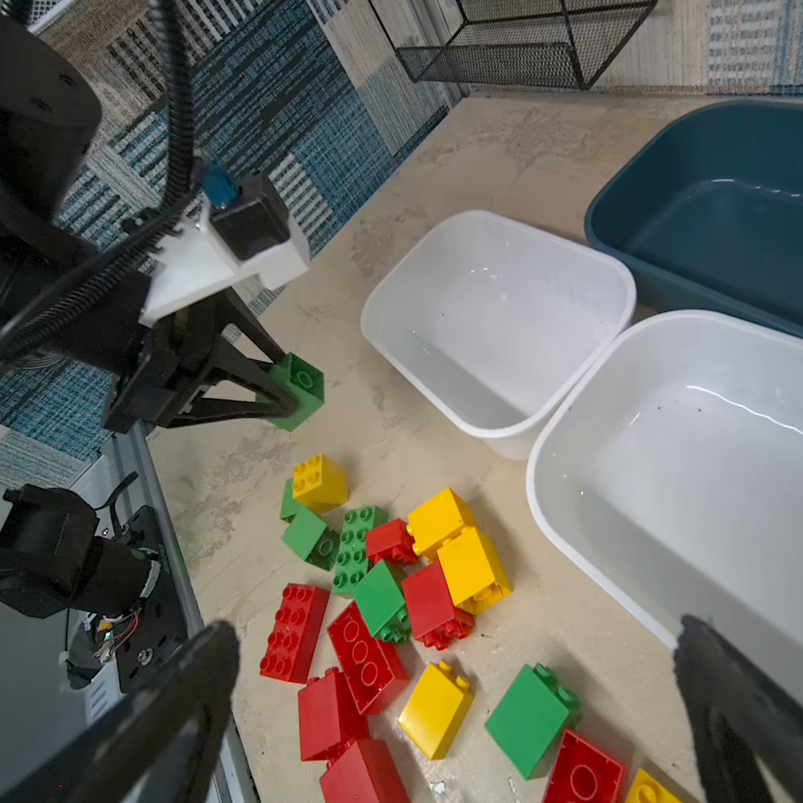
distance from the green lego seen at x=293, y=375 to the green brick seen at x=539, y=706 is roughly 25.5 cm
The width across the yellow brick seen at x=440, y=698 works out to 3.6 cm.
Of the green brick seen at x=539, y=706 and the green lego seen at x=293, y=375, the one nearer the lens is the green brick.
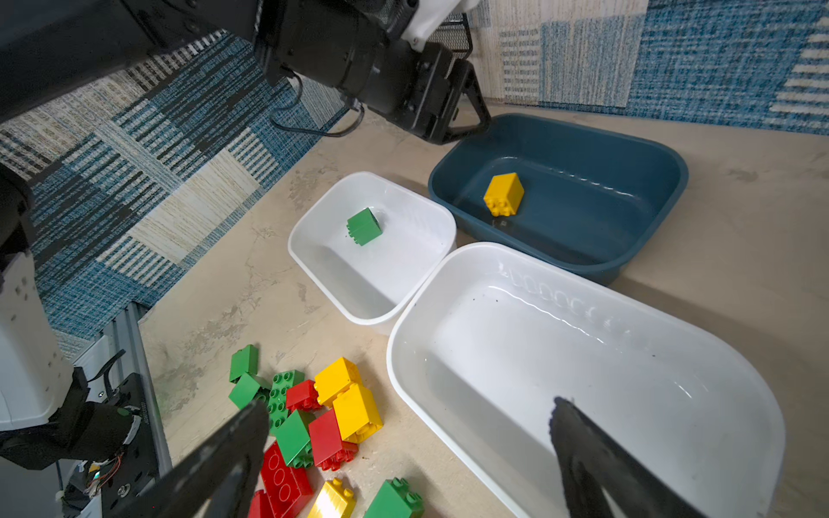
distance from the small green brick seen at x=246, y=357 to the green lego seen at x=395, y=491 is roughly 28.0 cm
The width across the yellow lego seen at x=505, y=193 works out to 5.4 cm.
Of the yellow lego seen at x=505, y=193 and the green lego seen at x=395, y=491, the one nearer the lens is the green lego.
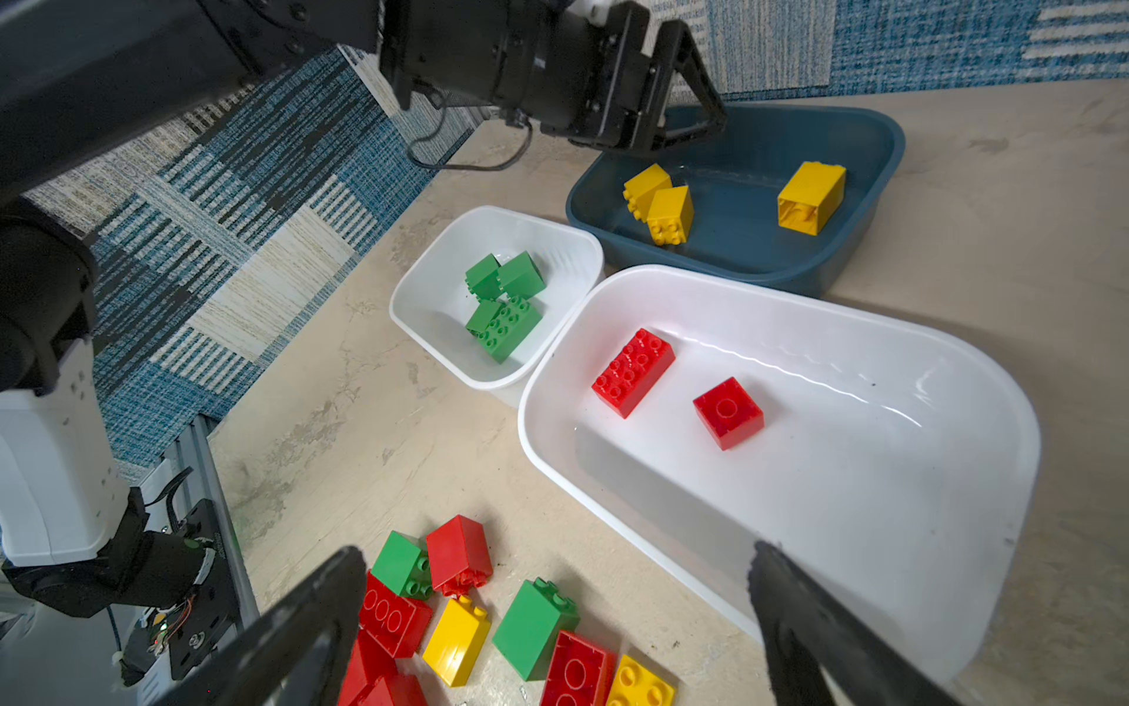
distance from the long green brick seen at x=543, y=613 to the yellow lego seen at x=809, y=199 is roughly 33.6 cm
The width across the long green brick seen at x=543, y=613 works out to 3.5 cm.
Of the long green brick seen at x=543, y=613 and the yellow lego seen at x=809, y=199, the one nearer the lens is the long green brick.
